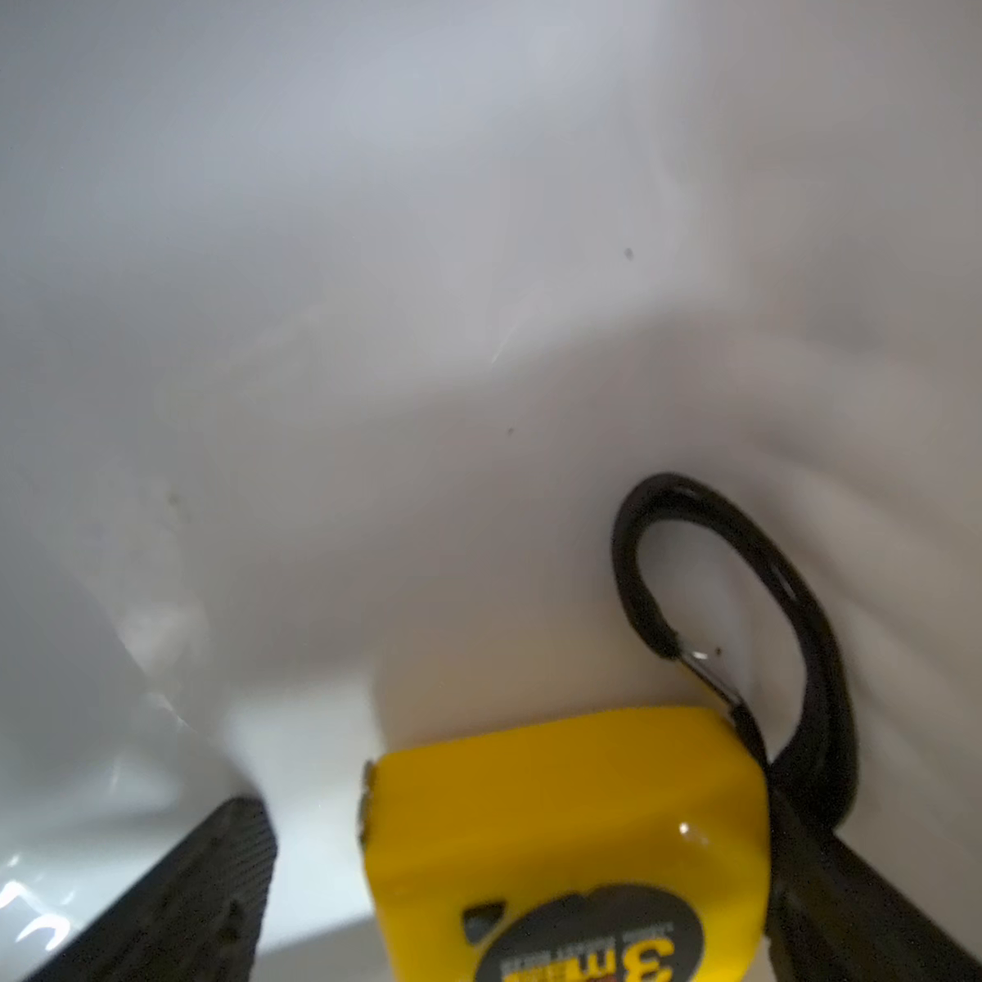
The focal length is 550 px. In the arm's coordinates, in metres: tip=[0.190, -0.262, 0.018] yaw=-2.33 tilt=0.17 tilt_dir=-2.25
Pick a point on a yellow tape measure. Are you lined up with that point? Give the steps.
Yellow tape measure: at (569, 833)
Where the gripper would land: (509, 823)
Offset right in the picture ≈ 0.006 m
Offset up in the picture ≈ 0.017 m
Picture right, in the arm's axes = (cos(yaw), sin(yaw)) = (cos(-2.33), sin(-2.33)) = (-0.688, -0.725)
Picture up, in the arm's axes = (-sin(yaw), cos(yaw)) = (0.725, -0.688)
Move = offset right × picture right + offset up × picture up = 0.006 × (-0.688, -0.725) + 0.017 × (0.725, -0.688) = (0.008, -0.016) m
Goal = tip + move = (0.190, -0.262) + (0.008, -0.016) = (0.198, -0.278) m
Distance to move = √(0.008² + (-0.016)²) = 0.018 m
Lined up (within 0.02 m)? 0.018 < 0.02, so yes
